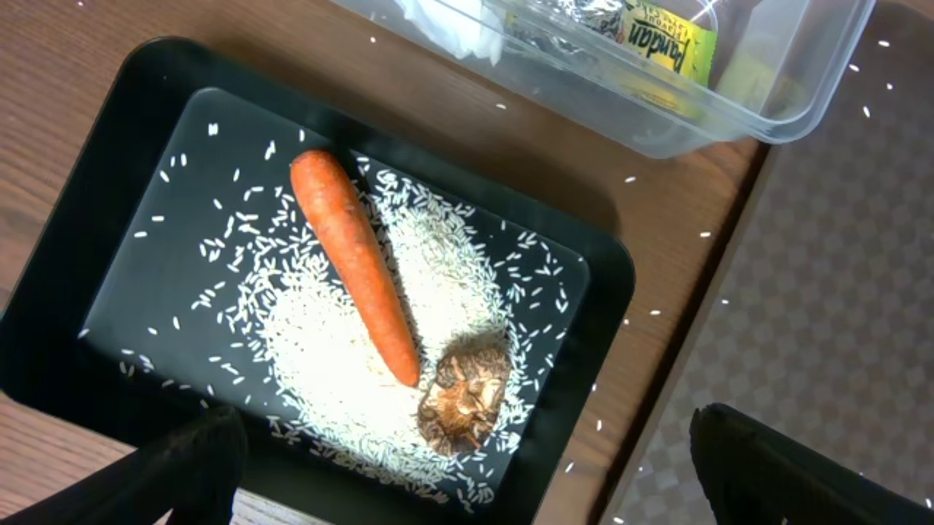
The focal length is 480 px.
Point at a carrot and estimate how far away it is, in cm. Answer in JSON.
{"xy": [326, 196], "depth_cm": 23.9}
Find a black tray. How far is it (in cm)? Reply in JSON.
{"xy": [60, 376], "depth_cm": 24.2}
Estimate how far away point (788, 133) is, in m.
0.19
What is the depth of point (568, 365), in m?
0.27
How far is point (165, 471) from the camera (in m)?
0.07
